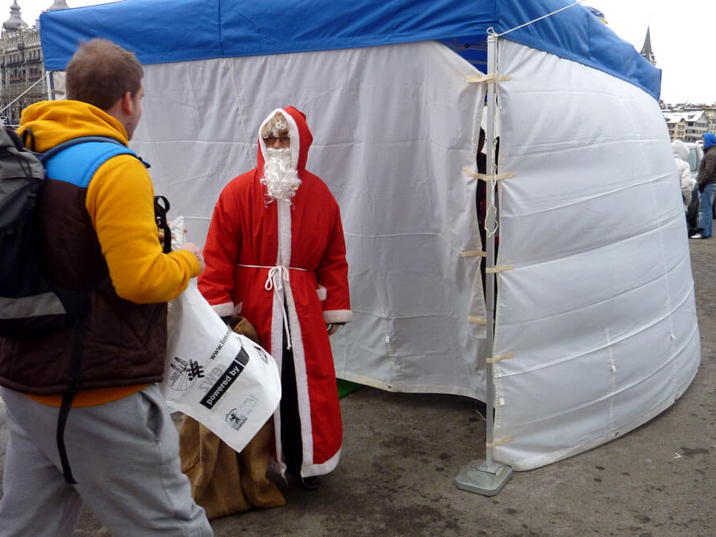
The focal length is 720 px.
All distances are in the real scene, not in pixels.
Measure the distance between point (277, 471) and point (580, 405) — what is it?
1.65 m

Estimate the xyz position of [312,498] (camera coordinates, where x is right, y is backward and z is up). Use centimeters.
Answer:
(-22, -351, -112)

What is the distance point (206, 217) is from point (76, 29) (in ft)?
4.96

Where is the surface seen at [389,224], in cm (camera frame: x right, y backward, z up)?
(19, -433, 26)

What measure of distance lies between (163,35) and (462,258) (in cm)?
239

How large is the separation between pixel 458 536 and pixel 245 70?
2.95 meters

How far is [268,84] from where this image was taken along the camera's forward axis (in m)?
4.42

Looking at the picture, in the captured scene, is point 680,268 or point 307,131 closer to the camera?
point 307,131

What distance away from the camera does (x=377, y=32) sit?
3.85m

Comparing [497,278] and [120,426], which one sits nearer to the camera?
[120,426]

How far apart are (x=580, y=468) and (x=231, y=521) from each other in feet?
5.93

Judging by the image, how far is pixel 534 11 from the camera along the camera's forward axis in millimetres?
3624

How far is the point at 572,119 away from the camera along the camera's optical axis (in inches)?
152

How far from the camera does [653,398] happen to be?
443 cm

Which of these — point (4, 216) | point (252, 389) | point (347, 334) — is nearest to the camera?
point (4, 216)

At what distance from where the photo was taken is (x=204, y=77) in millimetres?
4635

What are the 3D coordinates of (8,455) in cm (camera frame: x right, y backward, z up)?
(-100, -206, -54)

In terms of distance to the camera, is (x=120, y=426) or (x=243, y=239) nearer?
(x=120, y=426)

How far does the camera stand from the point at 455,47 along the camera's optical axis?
4.16 meters

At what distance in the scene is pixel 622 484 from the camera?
364 centimetres

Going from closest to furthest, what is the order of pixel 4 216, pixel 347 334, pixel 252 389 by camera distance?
pixel 4 216 < pixel 252 389 < pixel 347 334

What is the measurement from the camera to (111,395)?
1.91 m

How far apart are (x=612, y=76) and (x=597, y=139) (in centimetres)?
91
